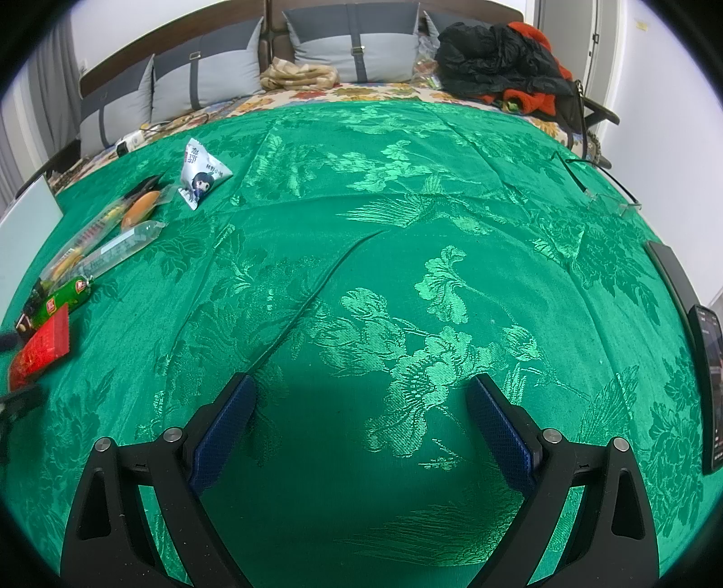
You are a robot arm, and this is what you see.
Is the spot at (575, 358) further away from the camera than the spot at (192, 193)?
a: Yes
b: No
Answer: b
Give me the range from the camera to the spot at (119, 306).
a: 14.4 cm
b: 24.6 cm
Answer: a
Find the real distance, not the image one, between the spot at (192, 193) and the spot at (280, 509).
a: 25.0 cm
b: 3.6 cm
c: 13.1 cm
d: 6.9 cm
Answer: a
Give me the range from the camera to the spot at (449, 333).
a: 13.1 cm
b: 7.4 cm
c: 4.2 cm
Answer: a
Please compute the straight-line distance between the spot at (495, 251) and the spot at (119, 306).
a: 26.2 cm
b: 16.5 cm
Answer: a
